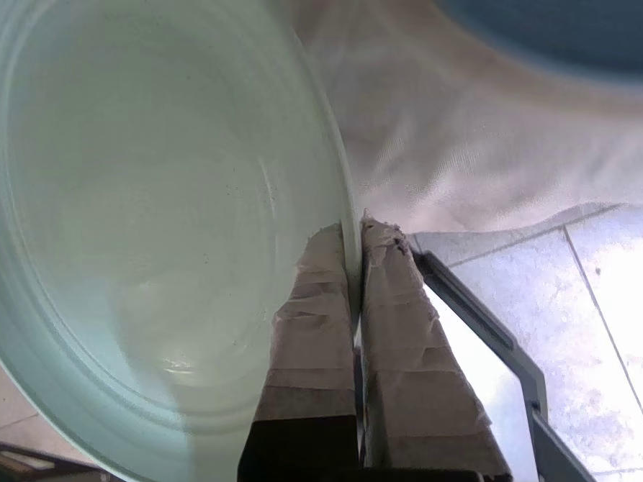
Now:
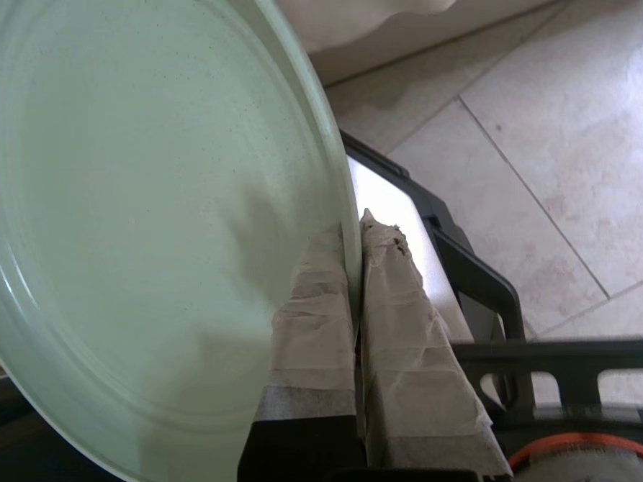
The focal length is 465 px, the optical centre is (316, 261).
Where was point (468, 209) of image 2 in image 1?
[542, 339]
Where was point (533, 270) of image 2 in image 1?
[593, 415]
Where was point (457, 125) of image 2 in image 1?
[554, 255]
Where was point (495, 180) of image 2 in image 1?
[579, 321]
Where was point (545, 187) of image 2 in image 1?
[630, 343]
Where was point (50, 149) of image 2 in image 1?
out of view
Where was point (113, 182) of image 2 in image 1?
out of view
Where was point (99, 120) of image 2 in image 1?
out of view
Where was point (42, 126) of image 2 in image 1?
out of view
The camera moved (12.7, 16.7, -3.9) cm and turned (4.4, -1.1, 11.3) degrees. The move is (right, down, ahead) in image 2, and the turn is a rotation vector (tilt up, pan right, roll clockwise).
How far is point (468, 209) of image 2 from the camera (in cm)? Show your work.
Match in image 1: (542, 339)
Lens distortion: small
With the camera's turn undone = (542, 339) rotated by (-4.4, 1.1, -11.3) degrees = (571, 329)
Disparity in y = 329 − 209 = 120 px
Pixels from centre = 329 − 261 = 68 px
Depth = (focal length × move down − pixels from centre × move ahead) / disparity = (465 × 16.7 − 68 × (-3.9)) / 120 = (7765.5 − (-265.2)) / 120 = 8030.7 / 120 = 66.9 cm
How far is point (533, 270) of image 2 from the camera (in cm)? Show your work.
Match in image 1: (593, 415)
Lens distortion: small
With the camera's turn undone = (593, 415) rotated by (-4.4, 1.1, -11.3) degrees = (642, 397)
Disparity in y = 397 − 270 = 127 px
Pixels from centre = 397 − 261 = 136 px
Depth = (focal length × move down − pixels from centre × move ahead) / disparity = (465 × 16.7 − 136 × (-3.9)) / 127 = (7765.5 − (-530.4)) / 127 = 8295.9 / 127 = 65.3 cm
